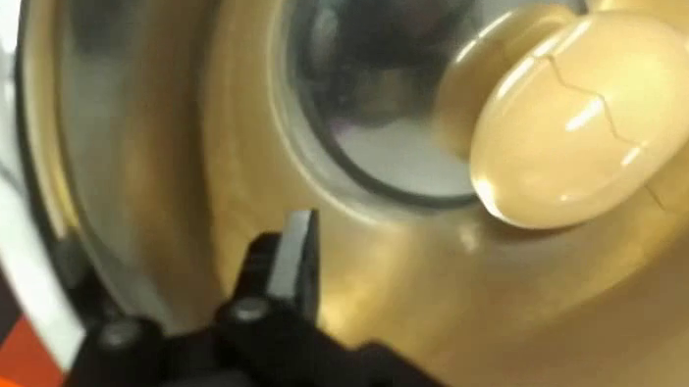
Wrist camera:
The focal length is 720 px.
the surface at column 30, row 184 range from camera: 13.2 cm
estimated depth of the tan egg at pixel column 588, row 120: 17.3 cm
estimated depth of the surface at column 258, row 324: 11.4 cm
